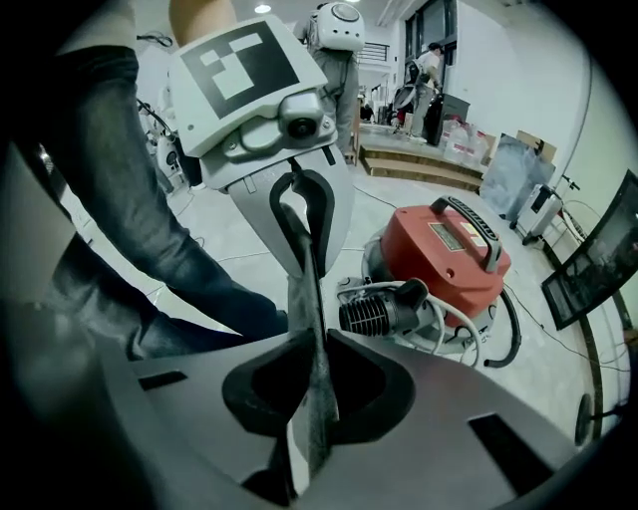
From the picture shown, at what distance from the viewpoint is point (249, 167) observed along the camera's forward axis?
91 millimetres

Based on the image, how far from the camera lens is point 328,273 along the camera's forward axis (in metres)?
0.710

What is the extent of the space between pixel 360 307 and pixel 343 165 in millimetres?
153

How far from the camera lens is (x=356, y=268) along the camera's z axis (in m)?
0.719

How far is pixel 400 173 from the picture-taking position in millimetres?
1363

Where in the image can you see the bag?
(303, 299)

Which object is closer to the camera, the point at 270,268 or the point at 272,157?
the point at 272,157

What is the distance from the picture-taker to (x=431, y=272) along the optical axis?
6.03 inches

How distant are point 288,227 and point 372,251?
0.658 ft

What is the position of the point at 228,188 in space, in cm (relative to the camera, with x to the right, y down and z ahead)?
(-6.6, -4.9, 9.2)

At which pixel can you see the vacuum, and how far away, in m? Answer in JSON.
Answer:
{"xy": [450, 253], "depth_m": 0.163}

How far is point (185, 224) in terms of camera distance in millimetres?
1076

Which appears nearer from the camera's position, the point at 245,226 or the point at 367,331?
the point at 367,331

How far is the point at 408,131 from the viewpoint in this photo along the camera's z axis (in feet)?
5.874

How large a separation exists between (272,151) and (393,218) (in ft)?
0.659

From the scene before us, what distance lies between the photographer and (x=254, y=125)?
0.077m

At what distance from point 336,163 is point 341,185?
0.018m

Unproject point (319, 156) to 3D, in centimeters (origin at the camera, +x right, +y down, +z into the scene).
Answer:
(-0.2, -7.6, 10.1)

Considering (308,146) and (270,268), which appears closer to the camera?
(308,146)
